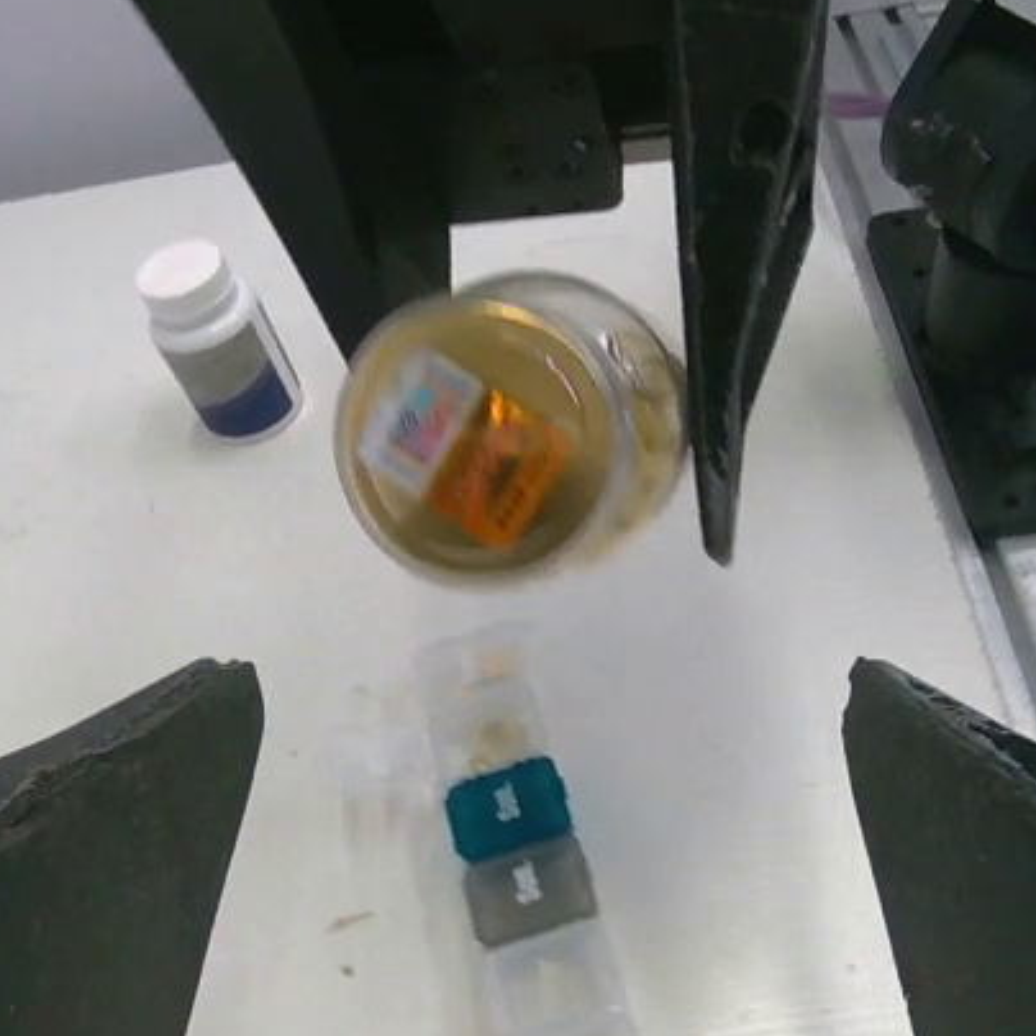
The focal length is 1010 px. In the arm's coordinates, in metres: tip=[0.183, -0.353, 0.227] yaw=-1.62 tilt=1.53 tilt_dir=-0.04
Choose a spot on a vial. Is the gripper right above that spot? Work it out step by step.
Vial: at (211, 324)
Going straight down, the gripper lands at: (665, 1018)
Gap right in the picture ≈ -0.174 m
Gap up in the picture ≈ 0.266 m
Picture right, in the arm's axes = (cos(yaw), sin(yaw)) = (cos(-1.62), sin(-1.62)) = (-0.049, -0.999)
Picture up, in the arm's axes = (-sin(yaw), cos(yaw)) = (0.999, -0.049)
Move = gap right * picture right + gap up * picture up = -0.174 * (-0.049, -0.999) + 0.266 * (0.999, -0.049) = (0.274, 0.161) m
Target = tip + move = (0.183, -0.353) + (0.274, 0.161) = (0.457, -0.192) m
Distance to move = sqrt(0.274^2 + 0.161^2) = 0.318 m
Lined up (within 0.02 m)? 0.318 >= 0.02, so no
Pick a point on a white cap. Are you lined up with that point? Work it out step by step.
White cap: at (188, 278)
Going straight down, the gripper lands at: (665, 1018)
Gap right in the picture ≈ -0.178 m
Gap up in the picture ≈ 0.274 m
Picture right, in the arm's axes = (cos(yaw), sin(yaw)) = (cos(-1.62), sin(-1.62)) = (-0.049, -0.999)
Picture up, in the arm's axes = (-sin(yaw), cos(yaw)) = (0.999, -0.049)
Move = gap right * picture right + gap up * picture up = -0.178 * (-0.049, -0.999) + 0.274 * (0.999, -0.049) = (0.282, 0.164) m
Target = tip + move = (0.183, -0.353) + (0.282, 0.164) = (0.465, -0.189) m
Distance to move = sqrt(0.282^2 + 0.164^2) = 0.326 m
Lined up (within 0.02 m)? 0.326 >= 0.02, so no
